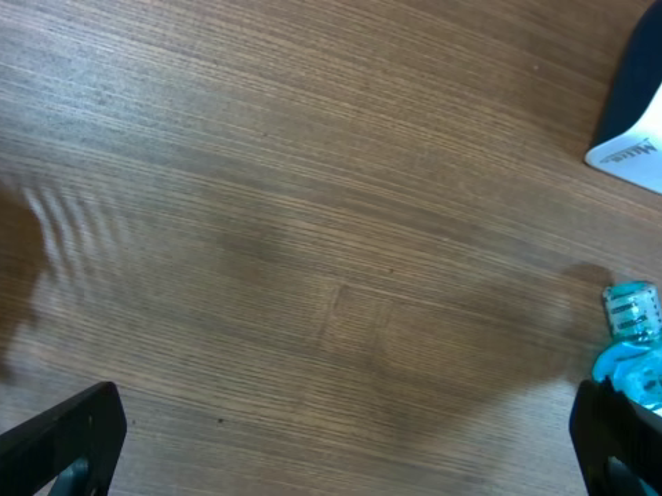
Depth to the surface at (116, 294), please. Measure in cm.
27 cm
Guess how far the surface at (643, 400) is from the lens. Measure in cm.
28 cm
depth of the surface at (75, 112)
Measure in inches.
11 in
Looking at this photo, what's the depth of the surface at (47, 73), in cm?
27 cm
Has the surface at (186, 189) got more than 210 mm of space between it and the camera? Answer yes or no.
Yes
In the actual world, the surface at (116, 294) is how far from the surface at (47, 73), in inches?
5 in
